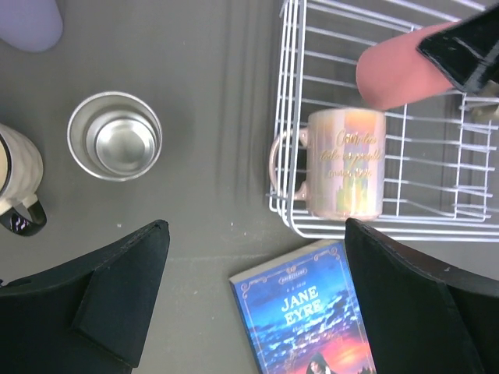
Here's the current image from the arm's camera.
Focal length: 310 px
Question: So which is further, the lilac tumbler at (30, 22) or the dish rack at (440, 175)?
Answer: The dish rack

Question: Please work out how wide the pale peach pearly mug at (344, 139) is. Round it.
Answer: 8 cm

Question: How long is the pale peach pearly mug at (344, 139) physically? Round it.
Answer: 11 cm

Question: Distance, the dish rack at (440, 175) to the pale peach pearly mug at (344, 139)? Round it.
Answer: 27 cm

